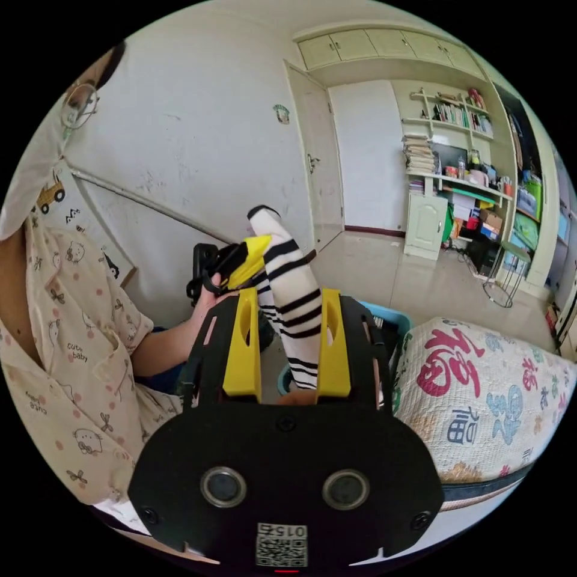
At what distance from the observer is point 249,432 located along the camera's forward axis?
4.1 centimetres

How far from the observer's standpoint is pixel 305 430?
1.67 inches
